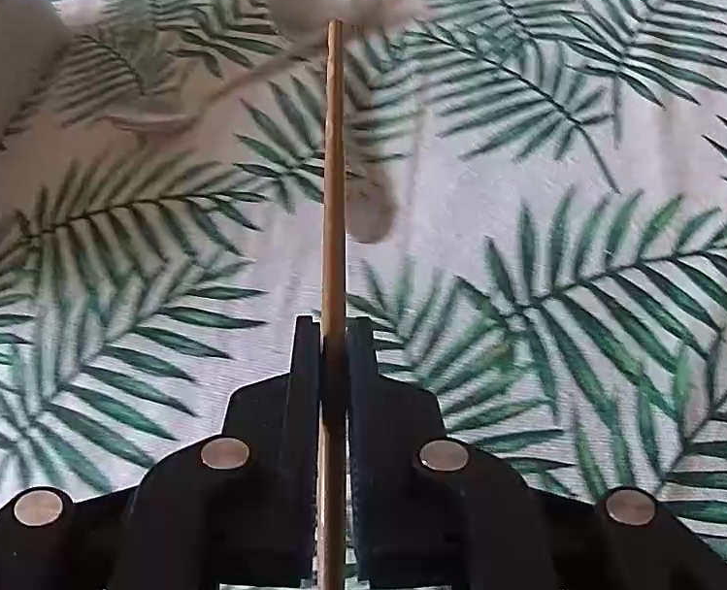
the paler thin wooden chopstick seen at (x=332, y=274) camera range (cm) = 13.6
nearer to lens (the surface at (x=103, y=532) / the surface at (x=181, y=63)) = surface at (x=103, y=532)
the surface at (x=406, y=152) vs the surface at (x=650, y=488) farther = surface at (x=406, y=152)
